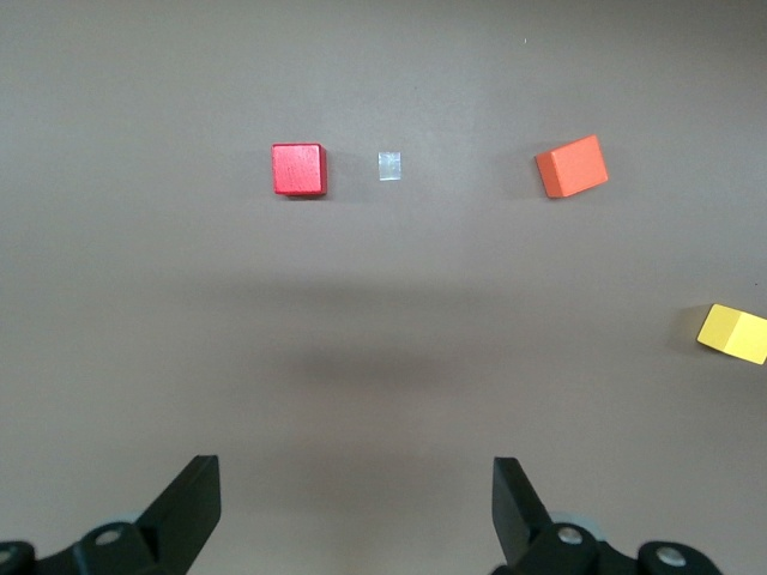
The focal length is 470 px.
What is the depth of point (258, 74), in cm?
49.6
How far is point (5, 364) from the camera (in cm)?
55.6
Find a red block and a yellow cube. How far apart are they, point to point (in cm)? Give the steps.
Red block: at (300, 167), depth ~ 47.4 cm
Yellow cube: at (734, 332), depth ~ 51.7 cm
Gap in the image plane ~ 50.9 cm
Depth gap = 51.7 - 47.4 = 4.3 cm
Total distance = sqrt(gap in the image plane**2 + depth gap**2) = sqrt(50.9**2 + 4.3**2) = 51.1 cm
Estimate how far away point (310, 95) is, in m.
0.501
